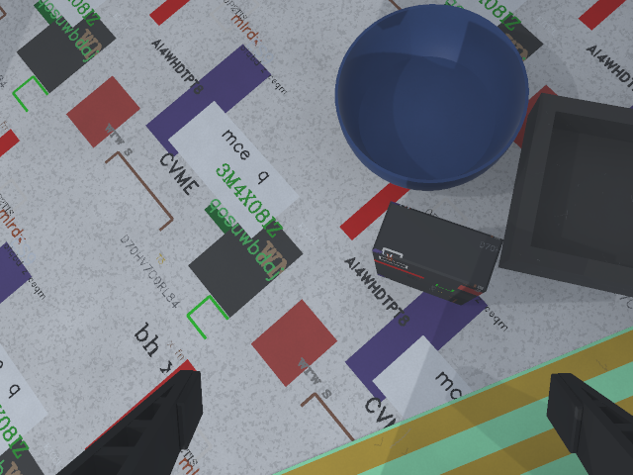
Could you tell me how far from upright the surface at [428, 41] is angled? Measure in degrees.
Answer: 23°.
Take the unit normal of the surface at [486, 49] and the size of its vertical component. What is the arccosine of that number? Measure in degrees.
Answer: 77°.
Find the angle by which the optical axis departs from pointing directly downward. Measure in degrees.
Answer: 14°.
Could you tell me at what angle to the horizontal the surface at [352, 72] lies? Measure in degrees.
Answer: 80°.
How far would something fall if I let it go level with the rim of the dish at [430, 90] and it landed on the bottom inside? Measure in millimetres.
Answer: 29 mm.
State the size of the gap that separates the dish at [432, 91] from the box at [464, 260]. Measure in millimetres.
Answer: 19 mm.
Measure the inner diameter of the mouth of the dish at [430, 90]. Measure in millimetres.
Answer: 78 mm.
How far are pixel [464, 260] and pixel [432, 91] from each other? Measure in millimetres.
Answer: 112 mm.
